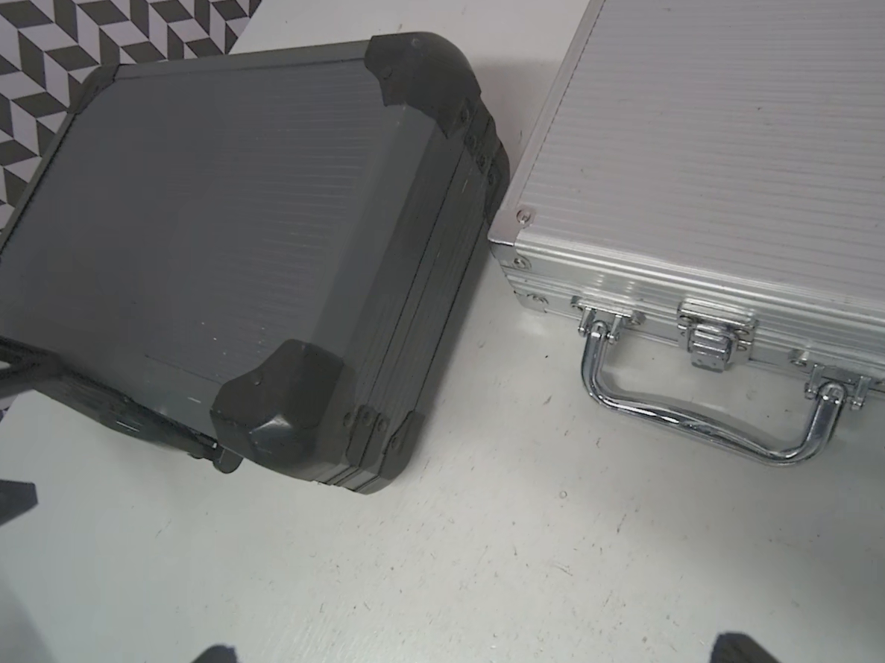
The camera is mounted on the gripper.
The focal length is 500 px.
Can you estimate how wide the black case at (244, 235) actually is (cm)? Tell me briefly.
Probably around 21.4 cm.
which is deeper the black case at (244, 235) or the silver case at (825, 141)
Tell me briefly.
The black case is further away.
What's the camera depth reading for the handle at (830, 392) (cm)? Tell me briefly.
It's about 20.0 cm away.
